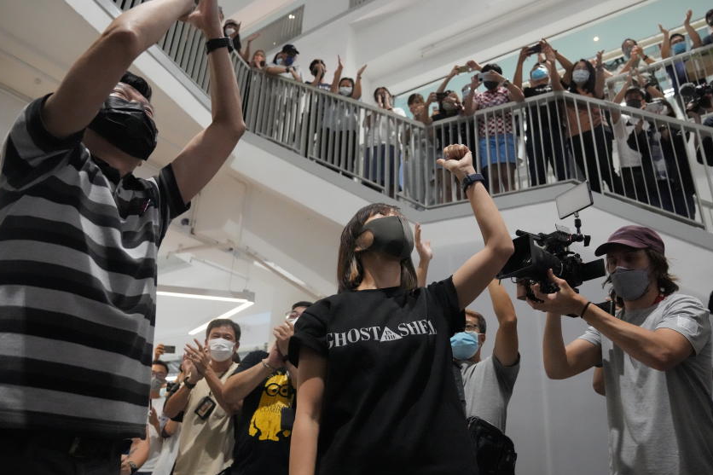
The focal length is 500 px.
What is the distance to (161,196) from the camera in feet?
4.55

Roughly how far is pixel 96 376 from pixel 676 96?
7384 mm

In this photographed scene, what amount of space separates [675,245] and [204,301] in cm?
996

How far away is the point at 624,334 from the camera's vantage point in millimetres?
1997

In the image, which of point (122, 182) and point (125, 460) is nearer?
point (122, 182)

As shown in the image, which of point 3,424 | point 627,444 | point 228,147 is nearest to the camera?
point 3,424

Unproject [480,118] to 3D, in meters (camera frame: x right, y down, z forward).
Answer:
(1.38, -1.32, 5.56)

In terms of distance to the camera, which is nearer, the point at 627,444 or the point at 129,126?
the point at 129,126

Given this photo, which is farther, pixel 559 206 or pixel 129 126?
pixel 559 206

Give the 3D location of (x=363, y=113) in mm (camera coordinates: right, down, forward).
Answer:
(93, -1584, 6395)

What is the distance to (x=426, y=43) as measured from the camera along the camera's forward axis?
10248 millimetres

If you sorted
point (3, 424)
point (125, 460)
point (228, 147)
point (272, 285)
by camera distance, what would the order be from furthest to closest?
1. point (272, 285)
2. point (125, 460)
3. point (228, 147)
4. point (3, 424)

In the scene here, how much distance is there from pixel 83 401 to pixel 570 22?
10.2 m

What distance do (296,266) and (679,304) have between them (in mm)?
4710

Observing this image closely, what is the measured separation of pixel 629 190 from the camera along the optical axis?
4823 millimetres

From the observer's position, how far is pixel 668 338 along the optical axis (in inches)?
76.9

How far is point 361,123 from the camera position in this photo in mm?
6263

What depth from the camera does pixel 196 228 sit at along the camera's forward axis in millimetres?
6975

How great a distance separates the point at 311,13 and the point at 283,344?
11.1 m

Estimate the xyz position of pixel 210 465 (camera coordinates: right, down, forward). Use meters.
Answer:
(-0.96, 1.49, 3.34)

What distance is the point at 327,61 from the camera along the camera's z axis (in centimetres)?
1099

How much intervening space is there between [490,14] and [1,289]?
10203 millimetres

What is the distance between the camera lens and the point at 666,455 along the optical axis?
6.18 ft
